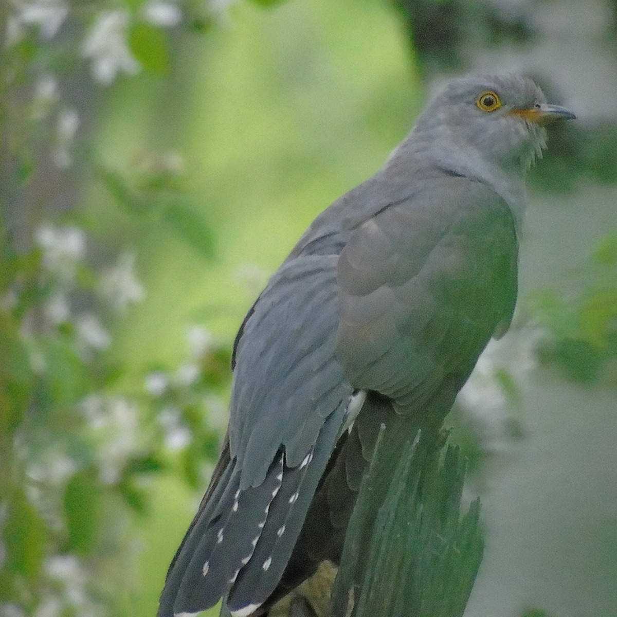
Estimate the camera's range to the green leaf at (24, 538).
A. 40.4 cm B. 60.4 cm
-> B.
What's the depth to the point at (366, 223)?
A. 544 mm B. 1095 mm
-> A.
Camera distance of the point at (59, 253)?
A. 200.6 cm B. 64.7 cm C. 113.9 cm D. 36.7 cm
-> B.
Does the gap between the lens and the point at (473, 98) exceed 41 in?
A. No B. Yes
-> A.
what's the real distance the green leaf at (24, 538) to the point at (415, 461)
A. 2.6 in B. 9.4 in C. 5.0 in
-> B.
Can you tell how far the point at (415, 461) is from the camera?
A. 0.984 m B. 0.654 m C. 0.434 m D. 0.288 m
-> C.
